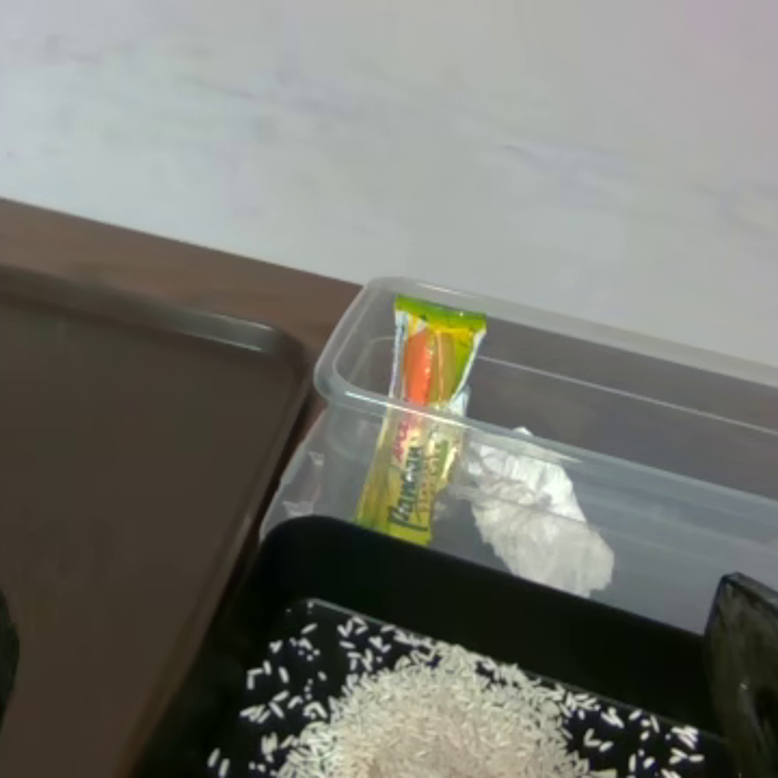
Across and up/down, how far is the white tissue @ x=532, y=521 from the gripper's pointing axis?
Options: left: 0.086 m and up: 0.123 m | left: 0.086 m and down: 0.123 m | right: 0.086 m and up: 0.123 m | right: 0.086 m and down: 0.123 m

right: 0.086 m and down: 0.123 m

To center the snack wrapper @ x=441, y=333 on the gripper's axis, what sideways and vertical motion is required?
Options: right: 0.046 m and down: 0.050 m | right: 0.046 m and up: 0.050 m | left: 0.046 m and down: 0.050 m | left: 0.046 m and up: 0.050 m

right: 0.046 m and down: 0.050 m

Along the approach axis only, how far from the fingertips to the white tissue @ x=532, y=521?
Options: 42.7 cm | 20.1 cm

20.1 cm

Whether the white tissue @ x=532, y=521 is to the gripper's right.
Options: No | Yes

Yes

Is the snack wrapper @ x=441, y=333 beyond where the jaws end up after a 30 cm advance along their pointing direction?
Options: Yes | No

No

